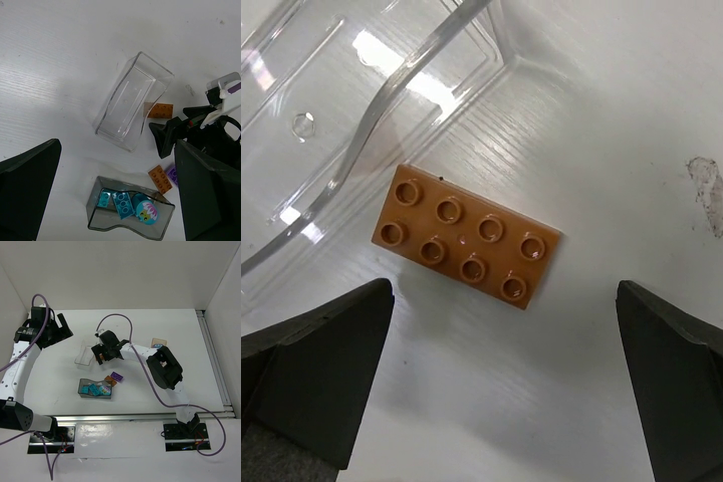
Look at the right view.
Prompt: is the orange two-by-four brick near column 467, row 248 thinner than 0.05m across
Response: yes

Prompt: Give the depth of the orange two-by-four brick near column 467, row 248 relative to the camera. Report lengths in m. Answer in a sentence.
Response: The camera is separated from the orange two-by-four brick near column 467, row 248 by 0.146m.

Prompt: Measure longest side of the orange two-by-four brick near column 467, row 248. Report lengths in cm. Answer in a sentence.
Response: Taking its longest dimension, the orange two-by-four brick near column 467, row 248 measures about 6.5cm.

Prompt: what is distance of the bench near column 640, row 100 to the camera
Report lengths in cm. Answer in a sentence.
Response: The estimated depth of the bench near column 640, row 100 from the camera is 13.6cm.

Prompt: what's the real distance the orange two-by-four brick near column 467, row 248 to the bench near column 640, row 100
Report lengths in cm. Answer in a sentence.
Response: The real-world distance between the orange two-by-four brick near column 467, row 248 and the bench near column 640, row 100 is approximately 8.1cm.

